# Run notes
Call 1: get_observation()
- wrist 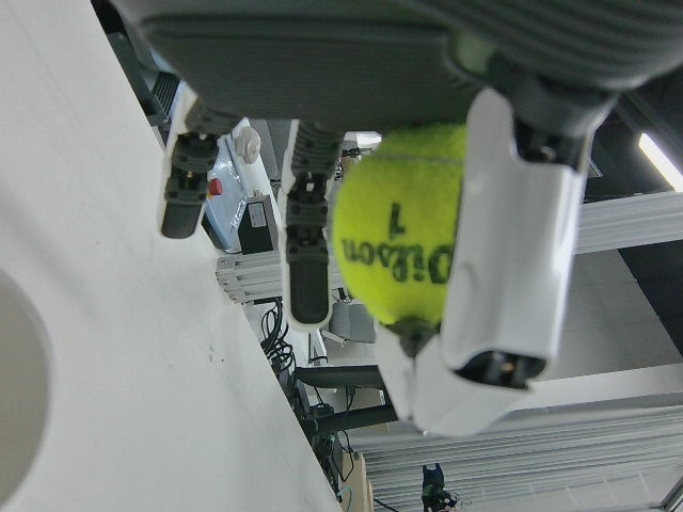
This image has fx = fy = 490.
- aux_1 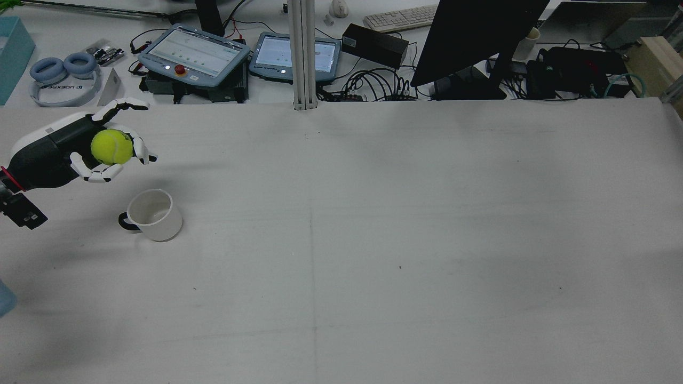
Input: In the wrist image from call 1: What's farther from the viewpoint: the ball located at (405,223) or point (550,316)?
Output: ball located at (405,223)
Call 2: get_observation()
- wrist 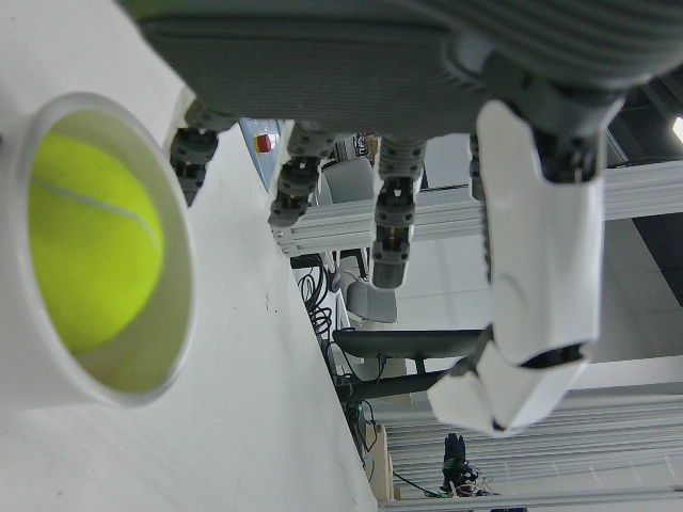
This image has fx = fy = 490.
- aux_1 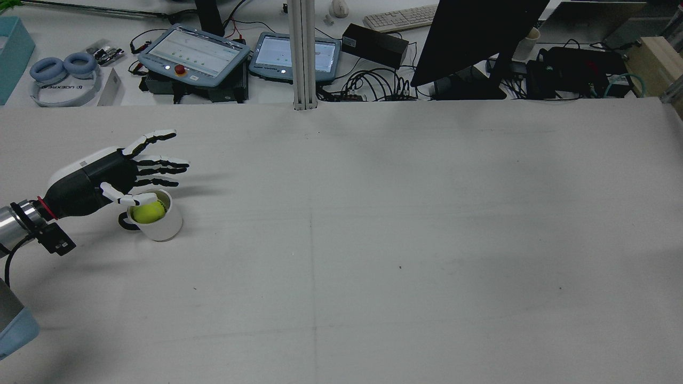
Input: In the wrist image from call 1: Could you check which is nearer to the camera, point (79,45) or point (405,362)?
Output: point (405,362)
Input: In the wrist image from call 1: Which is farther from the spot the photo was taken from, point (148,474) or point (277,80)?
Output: point (148,474)
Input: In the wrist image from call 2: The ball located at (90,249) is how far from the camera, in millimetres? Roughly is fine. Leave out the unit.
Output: 156
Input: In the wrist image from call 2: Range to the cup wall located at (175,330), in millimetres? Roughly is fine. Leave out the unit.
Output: 184
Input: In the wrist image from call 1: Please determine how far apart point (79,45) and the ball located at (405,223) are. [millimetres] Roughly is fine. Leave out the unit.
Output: 420
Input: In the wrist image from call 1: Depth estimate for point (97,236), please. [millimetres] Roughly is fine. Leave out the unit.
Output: 400
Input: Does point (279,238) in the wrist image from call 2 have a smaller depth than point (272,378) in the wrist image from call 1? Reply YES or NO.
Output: YES.
